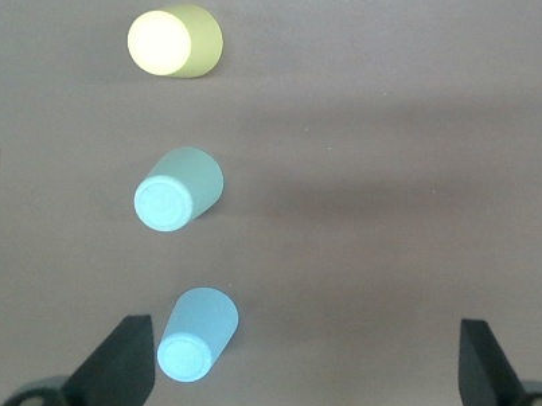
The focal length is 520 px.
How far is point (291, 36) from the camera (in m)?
0.537
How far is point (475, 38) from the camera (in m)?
0.535
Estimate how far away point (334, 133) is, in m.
0.558
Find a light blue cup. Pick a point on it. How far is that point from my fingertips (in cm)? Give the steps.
Where the fingertips would meet: at (312, 331), depth: about 16.4 cm
Light blue cup: at (198, 332), depth: about 52.8 cm
Forward = object depth - fingertip depth = 52.8 - 16.4 = 36.4 cm
Right of the fingertips: about -14.0 cm
Down from the fingertips: about 13.5 cm
Distance = sqrt(forward^2 + right^2 + down^2) = sqrt(36.4^2 + (-14.0)^2 + 13.5^2) = 41.3 cm
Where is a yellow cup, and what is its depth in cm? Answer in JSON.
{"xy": [175, 43], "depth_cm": 45.6}
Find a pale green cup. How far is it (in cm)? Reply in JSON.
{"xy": [178, 188], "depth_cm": 48.1}
